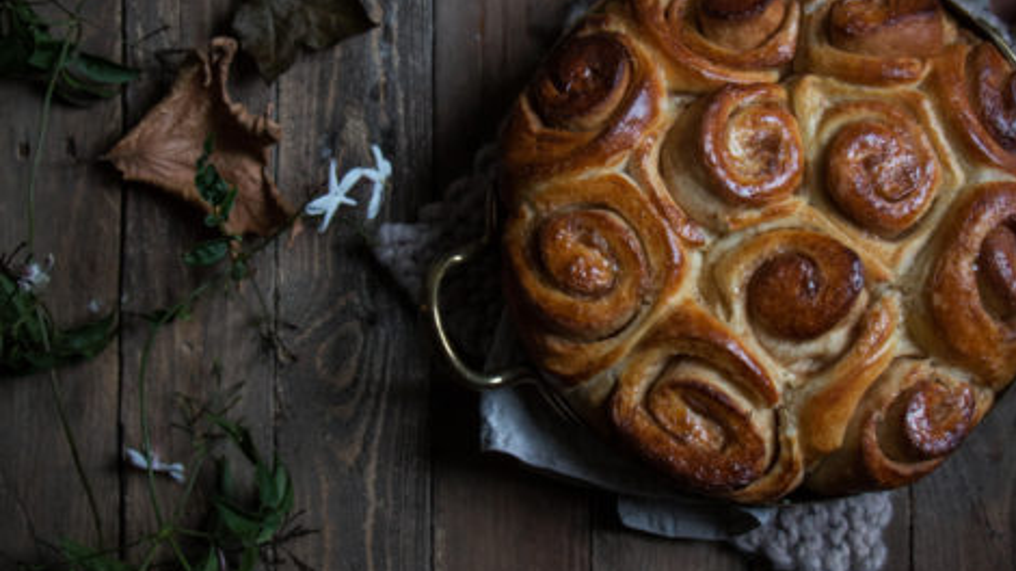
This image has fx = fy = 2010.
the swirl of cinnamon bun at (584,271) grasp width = 8.2 centimetres
